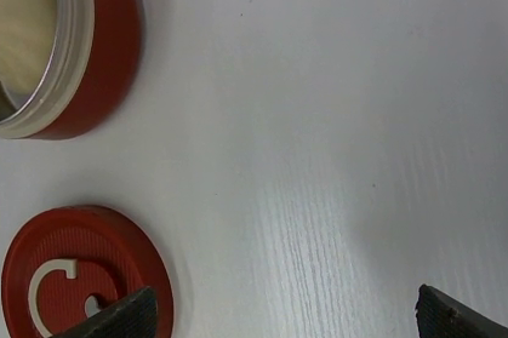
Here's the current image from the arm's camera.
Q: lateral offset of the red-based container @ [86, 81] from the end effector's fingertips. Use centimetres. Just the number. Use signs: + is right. -10
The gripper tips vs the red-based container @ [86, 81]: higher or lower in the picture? lower
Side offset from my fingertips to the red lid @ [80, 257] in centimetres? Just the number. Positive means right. -12
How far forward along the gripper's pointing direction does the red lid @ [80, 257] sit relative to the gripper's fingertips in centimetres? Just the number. 8
